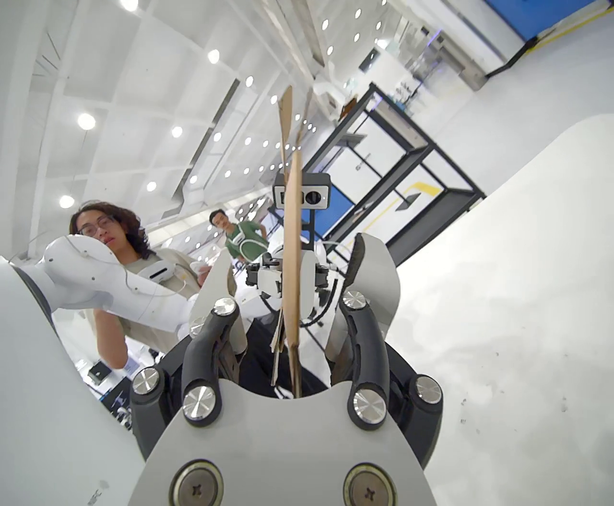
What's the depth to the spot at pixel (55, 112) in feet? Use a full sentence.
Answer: Measured from the camera, the spot at pixel (55, 112) is 8 feet away.
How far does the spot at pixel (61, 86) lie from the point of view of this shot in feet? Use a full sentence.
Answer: The photo places the spot at pixel (61, 86) at a depth of 8 feet.
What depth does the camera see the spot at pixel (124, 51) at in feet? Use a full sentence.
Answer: The photo places the spot at pixel (124, 51) at a depth of 9 feet.
